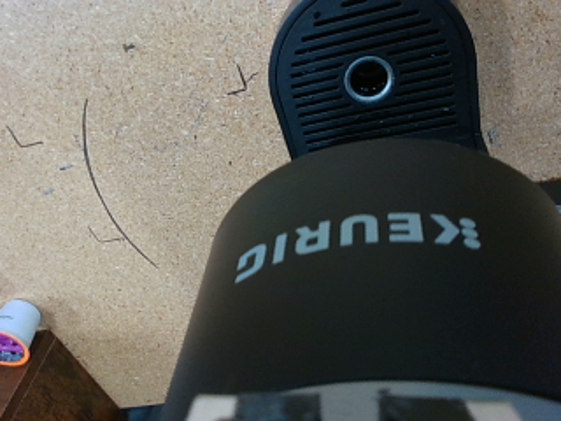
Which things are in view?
Keurig coffee machine, drip tray, small white cup-shaped item, dark brown wooden object, speckled tan surface
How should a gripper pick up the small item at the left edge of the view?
It should be grasped gently by its sides so that it is not crushed.
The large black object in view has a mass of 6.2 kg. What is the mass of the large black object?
The large black object has a mass of 6.2 kg.
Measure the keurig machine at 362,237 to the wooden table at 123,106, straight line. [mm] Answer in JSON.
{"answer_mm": 298}
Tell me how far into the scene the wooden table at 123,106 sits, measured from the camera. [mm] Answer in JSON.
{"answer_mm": 373}
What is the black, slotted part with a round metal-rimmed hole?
A drip tray
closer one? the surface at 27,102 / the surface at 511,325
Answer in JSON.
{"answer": "surface at 511,325"}
